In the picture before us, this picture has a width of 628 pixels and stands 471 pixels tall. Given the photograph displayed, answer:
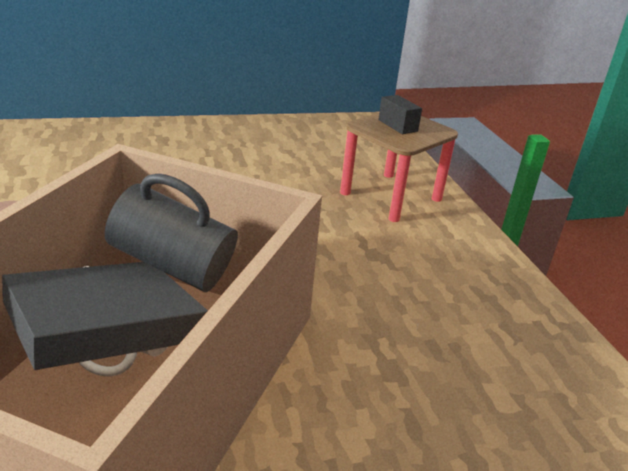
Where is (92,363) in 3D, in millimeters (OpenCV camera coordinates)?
(-232, 133, 637)

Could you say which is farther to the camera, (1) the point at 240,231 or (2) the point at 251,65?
(2) the point at 251,65

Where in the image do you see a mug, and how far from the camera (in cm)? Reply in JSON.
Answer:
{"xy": [171, 232], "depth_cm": 58.5}

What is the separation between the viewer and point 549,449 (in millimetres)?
606

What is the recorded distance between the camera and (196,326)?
18.28 inches

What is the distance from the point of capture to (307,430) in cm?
60.1

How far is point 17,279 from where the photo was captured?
548mm

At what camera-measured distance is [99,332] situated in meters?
0.47

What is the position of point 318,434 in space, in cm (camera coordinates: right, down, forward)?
(0.4, 19.5, 59.8)

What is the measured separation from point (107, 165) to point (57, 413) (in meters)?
0.27

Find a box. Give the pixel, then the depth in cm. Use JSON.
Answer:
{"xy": [97, 312], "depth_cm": 49.9}

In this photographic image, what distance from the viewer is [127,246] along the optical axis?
59.9 cm

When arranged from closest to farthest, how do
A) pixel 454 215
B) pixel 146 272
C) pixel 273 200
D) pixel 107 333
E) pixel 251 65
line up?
pixel 107 333 < pixel 146 272 < pixel 273 200 < pixel 454 215 < pixel 251 65

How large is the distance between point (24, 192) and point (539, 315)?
0.78 metres

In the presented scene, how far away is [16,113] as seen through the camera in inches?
46.14

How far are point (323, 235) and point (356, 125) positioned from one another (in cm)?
18.8

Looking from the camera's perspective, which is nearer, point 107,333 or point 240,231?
point 107,333

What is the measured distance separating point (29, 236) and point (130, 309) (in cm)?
17.1

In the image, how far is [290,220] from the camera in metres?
0.61
